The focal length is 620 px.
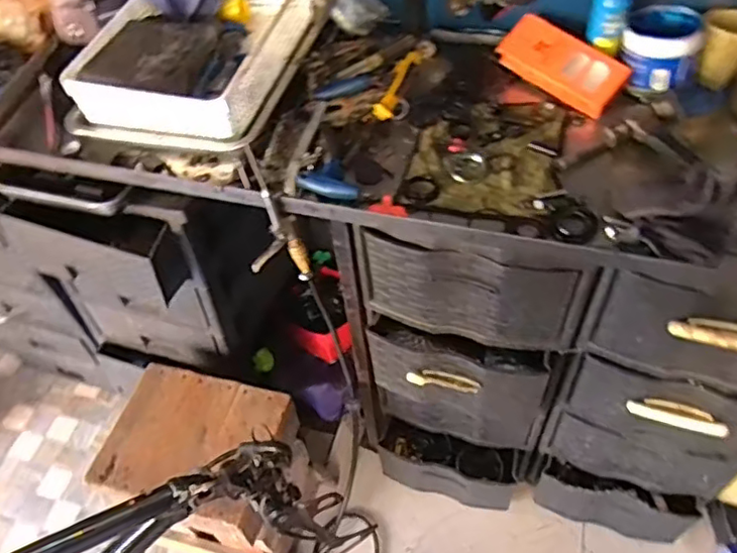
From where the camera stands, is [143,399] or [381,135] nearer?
[381,135]

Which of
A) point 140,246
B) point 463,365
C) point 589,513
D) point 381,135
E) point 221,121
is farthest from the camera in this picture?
point 589,513

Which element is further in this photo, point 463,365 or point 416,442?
point 416,442

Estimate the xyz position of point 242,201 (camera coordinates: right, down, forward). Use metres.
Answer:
(-0.169, -0.101, 0.832)

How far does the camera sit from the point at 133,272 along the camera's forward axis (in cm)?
104.2

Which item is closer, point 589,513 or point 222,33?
point 222,33

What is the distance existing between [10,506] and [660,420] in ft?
4.658

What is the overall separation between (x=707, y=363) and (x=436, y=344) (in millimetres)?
396

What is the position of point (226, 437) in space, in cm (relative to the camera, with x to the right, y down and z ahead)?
(-25.6, 29.1, 111.8)

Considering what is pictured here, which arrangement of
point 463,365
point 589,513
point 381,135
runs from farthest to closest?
point 589,513, point 463,365, point 381,135

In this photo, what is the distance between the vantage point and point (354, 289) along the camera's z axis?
0.994m

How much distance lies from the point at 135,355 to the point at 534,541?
3.188 ft

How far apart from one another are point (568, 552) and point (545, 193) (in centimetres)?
87.1

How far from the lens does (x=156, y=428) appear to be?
3.707 feet

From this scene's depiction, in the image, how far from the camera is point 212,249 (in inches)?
44.41

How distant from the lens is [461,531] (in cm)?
134.3

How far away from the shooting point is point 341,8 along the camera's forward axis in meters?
1.020

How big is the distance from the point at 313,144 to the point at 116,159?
30.5 cm

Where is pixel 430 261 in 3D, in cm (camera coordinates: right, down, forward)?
(8.8, -2.1, 87.9)

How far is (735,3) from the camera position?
880 millimetres

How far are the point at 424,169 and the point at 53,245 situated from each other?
2.142 feet

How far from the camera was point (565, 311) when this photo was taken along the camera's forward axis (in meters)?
0.877

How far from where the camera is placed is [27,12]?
41.39 inches
